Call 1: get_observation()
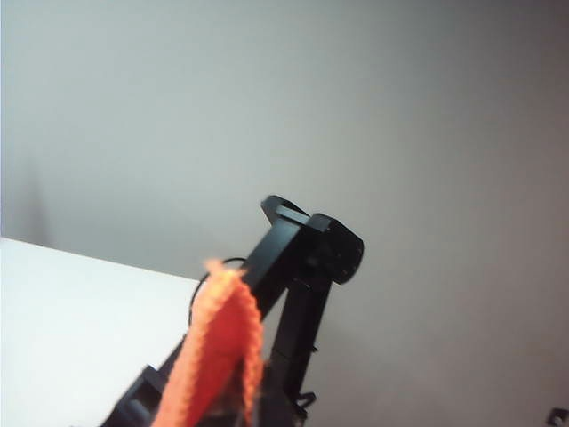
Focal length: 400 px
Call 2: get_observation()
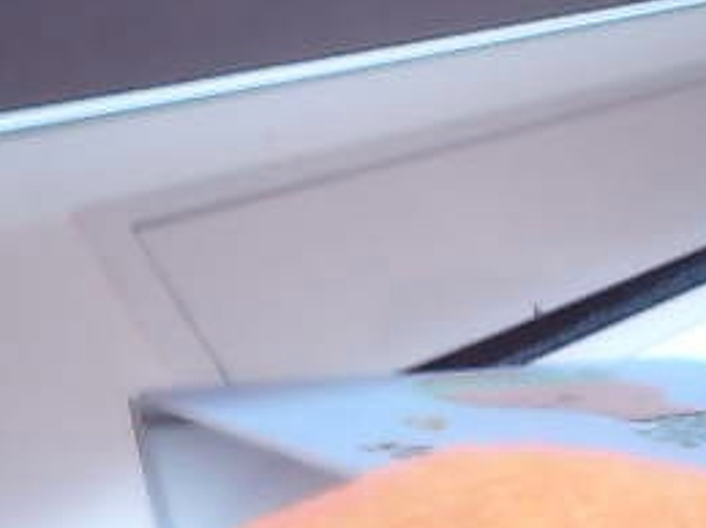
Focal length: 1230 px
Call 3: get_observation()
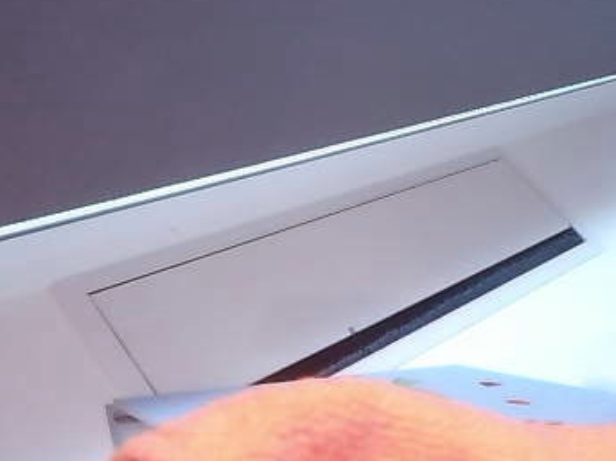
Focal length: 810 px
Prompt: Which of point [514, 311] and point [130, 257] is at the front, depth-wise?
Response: Point [130, 257]

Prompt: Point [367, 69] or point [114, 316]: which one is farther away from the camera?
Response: Point [367, 69]

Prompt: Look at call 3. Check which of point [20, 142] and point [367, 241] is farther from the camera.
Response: Point [367, 241]

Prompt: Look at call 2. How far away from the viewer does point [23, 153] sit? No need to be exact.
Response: 40 cm

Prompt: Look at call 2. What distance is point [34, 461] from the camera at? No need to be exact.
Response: 33 cm

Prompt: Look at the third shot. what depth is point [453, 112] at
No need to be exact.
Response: 62 cm

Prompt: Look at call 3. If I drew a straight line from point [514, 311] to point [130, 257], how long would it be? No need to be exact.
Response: 25 cm

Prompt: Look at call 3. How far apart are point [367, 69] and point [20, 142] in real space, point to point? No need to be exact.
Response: 21 cm

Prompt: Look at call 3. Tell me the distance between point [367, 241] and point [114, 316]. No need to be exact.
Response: 18 cm

